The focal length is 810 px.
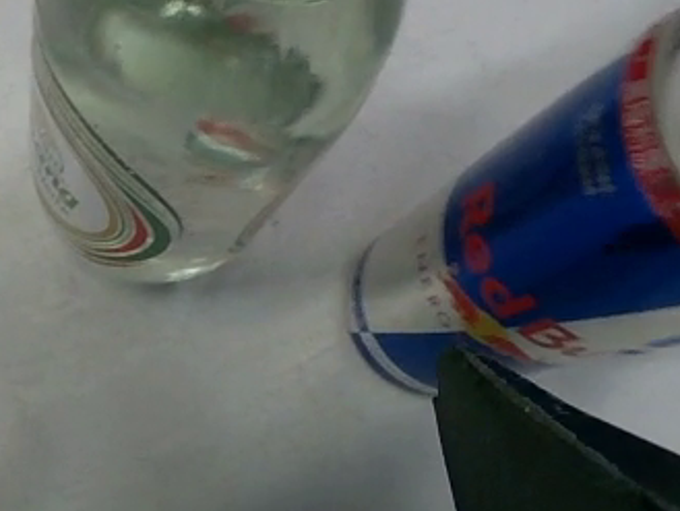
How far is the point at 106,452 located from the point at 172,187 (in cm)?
9.6

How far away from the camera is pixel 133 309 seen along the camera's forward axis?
0.22m

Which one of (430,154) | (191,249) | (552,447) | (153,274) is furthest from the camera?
(430,154)

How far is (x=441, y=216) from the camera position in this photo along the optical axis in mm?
191

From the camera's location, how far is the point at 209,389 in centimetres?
22.2

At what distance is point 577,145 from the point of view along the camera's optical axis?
0.14 metres

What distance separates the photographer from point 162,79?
0.389 ft

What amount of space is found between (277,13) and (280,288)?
0.435ft

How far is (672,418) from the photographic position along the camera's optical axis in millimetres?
276

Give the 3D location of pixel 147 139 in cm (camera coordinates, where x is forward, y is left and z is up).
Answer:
(13.1, 3.2, 1.9)

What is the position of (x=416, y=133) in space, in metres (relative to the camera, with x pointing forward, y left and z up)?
(0.272, -0.024, 0.040)

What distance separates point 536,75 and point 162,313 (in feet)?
0.53

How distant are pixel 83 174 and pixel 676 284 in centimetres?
10.7

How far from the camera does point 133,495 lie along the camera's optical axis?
0.677 ft

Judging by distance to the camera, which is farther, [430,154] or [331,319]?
[430,154]

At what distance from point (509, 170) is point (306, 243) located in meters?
0.09

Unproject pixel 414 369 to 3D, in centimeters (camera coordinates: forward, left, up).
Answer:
(22.3, -1.9, -3.1)

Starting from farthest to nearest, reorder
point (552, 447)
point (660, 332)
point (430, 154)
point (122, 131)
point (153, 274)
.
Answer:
point (430, 154) > point (153, 274) > point (660, 332) > point (122, 131) > point (552, 447)

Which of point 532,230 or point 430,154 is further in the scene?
point 430,154

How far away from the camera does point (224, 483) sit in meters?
0.22

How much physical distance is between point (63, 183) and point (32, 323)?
5.9 centimetres

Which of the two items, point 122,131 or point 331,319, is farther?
point 331,319

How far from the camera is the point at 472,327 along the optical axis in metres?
0.19
